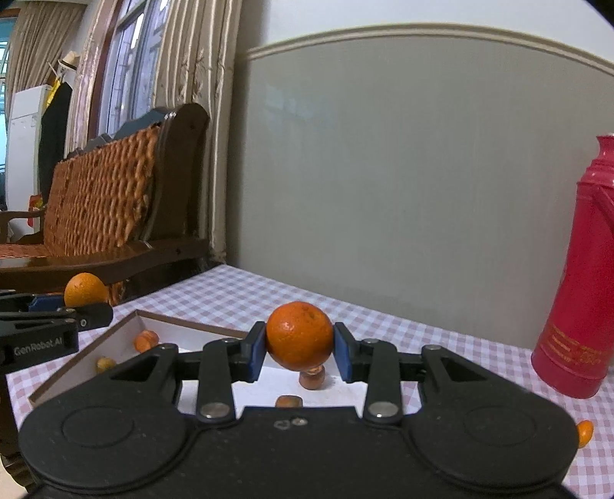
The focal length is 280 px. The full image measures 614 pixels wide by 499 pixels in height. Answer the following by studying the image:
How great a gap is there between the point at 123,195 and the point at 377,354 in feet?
2.426

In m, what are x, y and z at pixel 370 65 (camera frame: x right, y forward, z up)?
(0.136, 0.452, 0.377)

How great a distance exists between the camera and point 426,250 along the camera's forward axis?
0.478 metres

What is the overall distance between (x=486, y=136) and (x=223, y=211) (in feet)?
1.960

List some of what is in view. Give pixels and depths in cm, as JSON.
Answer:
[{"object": "tangerine", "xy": [299, 335], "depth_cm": 12.1}]

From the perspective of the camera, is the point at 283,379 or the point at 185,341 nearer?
the point at 283,379

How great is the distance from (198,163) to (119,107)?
1530mm

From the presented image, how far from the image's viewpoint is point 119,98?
1.456 meters

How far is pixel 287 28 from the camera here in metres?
0.543

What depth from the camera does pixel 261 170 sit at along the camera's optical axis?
642mm

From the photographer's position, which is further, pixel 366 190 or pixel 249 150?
pixel 249 150

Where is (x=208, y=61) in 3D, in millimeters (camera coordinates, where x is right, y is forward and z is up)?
(-236, 580, 510)

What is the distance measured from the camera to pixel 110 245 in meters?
0.623

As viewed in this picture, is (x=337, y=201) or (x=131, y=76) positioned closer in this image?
(x=337, y=201)

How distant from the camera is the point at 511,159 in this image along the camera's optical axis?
0.360 metres

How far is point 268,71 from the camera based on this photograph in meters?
0.575

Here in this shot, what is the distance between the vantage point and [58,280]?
0.355m

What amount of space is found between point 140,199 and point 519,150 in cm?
77.3
